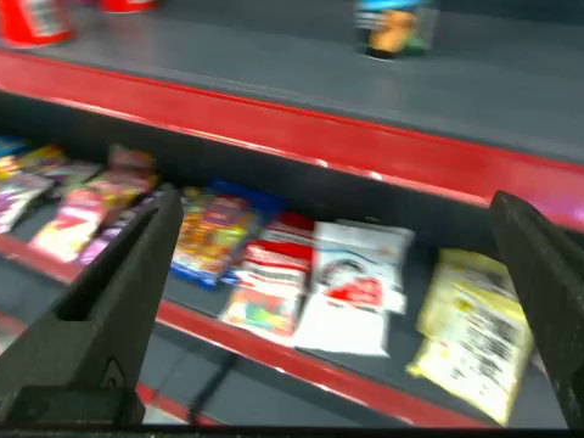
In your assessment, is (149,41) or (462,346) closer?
(149,41)

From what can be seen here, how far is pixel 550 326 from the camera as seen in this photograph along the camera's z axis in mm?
95

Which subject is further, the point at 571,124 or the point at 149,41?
the point at 149,41

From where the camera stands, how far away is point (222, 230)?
763mm

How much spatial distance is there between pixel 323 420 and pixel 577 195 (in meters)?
0.825

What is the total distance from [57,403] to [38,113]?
118.3cm

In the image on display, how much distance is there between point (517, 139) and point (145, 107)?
0.316 metres

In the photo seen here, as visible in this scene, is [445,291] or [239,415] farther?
[239,415]

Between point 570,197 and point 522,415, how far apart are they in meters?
0.424

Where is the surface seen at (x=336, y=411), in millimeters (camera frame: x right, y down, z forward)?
(104, 444, 919)

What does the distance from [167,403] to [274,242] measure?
542 millimetres

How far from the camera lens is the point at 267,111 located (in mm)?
331

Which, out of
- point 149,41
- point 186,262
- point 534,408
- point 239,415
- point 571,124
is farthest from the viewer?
point 239,415

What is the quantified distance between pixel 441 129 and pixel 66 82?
14.19 inches

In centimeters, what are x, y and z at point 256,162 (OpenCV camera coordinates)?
(-7.0, -11.3, 81.5)

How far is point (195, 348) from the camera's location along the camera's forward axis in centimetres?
105.9

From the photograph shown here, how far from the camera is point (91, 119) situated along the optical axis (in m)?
0.954

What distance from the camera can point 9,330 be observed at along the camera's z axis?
1.154 metres

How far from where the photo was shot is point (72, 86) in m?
0.407

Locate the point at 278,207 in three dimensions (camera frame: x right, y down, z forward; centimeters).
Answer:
(-2.6, -2.2, 83.4)

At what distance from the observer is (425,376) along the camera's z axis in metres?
0.581

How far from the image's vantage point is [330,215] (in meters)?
0.826

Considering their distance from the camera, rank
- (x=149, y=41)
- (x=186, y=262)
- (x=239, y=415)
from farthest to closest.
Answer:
(x=239, y=415) → (x=186, y=262) → (x=149, y=41)
